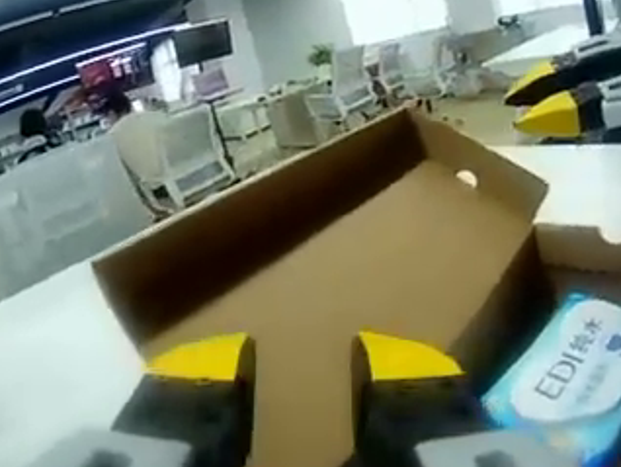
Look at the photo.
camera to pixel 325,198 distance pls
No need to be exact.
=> It's about 0.3 metres away.
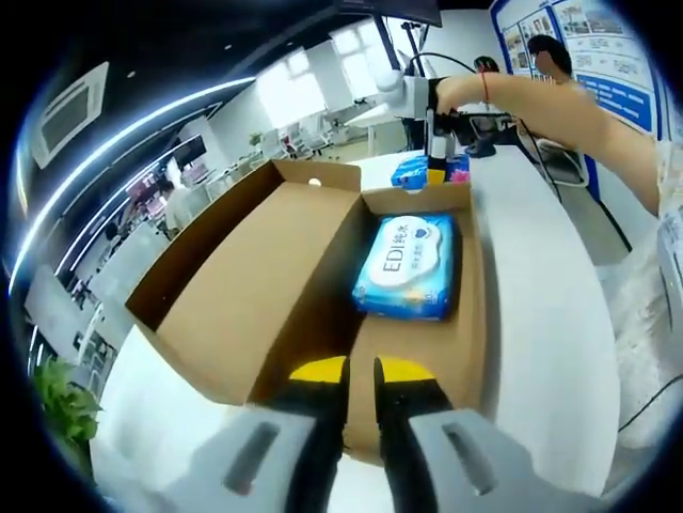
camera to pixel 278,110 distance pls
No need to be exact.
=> It's about 3.9 metres away.
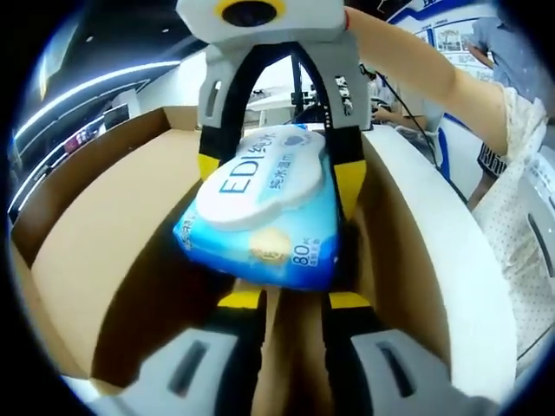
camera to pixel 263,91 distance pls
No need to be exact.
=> It's about 3.5 metres away.
